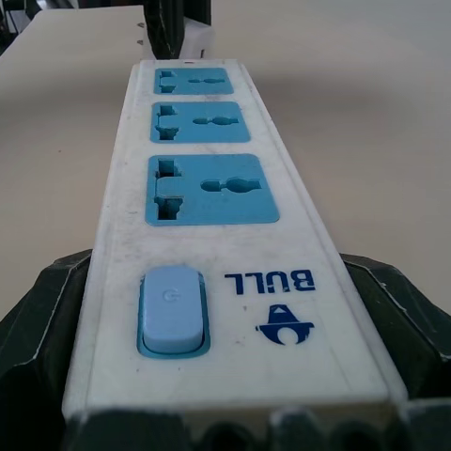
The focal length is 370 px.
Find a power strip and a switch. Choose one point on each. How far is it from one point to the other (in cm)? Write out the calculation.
Power strip: pixel (224, 312), depth ≈ 6.8 cm
Switch: pixel (171, 295), depth ≈ 6.7 cm
Offset in the image plane ≈ 1.0 cm
Depth offset = 6.8 − 6.7 = 0.1 cm
Straight-line distance = √(offset in the image plane² + depth offset²) = √(1.0² + 0.1²) = 1.0 cm
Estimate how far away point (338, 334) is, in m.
0.064
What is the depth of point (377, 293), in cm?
7.1
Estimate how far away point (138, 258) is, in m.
0.077
